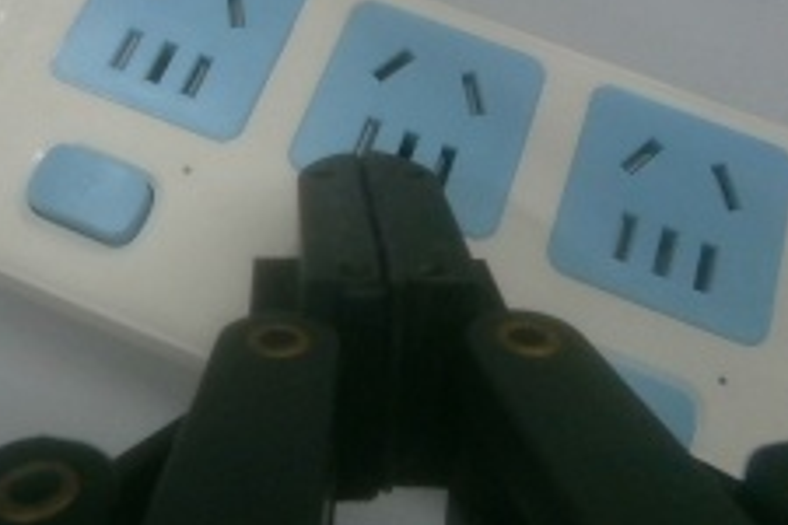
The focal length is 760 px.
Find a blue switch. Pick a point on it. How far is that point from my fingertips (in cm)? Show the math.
Where the fingertips would meet: pixel (353, 208), depth ≈ 11.2 cm
Blue switch: pixel (89, 190), depth ≈ 11.6 cm
Forward = object depth - fingertip depth = 11.6 - 11.2 = 0.4 cm
Right of the fingertips ≈ -4.0 cm
Down from the fingertips ≈ -0.2 cm
Total distance = sqrt(forward^2 + right^2 + down^2) = sqrt(0.4^2 + (-4.0)^2 + (-0.2)^2) = 4.0 cm
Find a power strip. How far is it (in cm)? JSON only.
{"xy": [110, 61], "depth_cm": 12.5}
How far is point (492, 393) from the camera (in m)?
0.07
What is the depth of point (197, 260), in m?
0.11
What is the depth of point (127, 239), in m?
0.12
